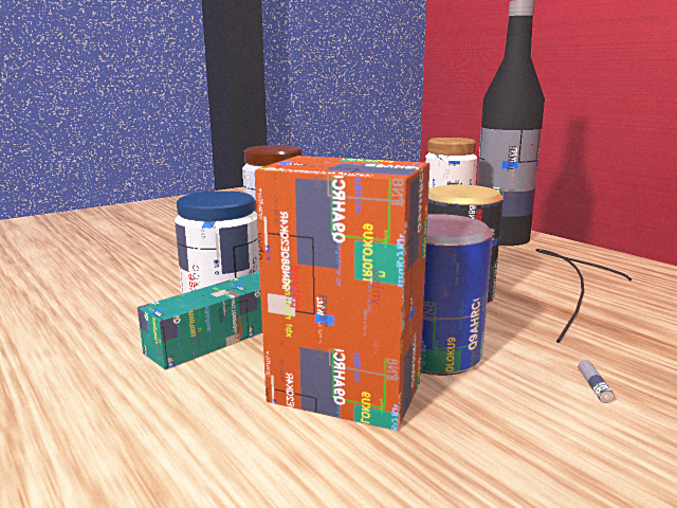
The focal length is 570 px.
Input: How far back from the box seen at (343, 285) is the bottle seen at (513, 128) along the optical axis, in mm? Number only.
Output: 354
Input: Point (469, 131) or the battery seen at (596, 381), farther from camera?
Output: point (469, 131)
Input: Which is more close to camera, point (329, 261) or point (643, 386)?
Output: point (329, 261)
Input: What's the straight distance from the battery seen at (596, 381) over to the box seen at (343, 285), in mm? Number only.
Output: 203
Input: Please tell me the depth of point (254, 293) as seen from the camera. Measure in mm. Number only.
Output: 485
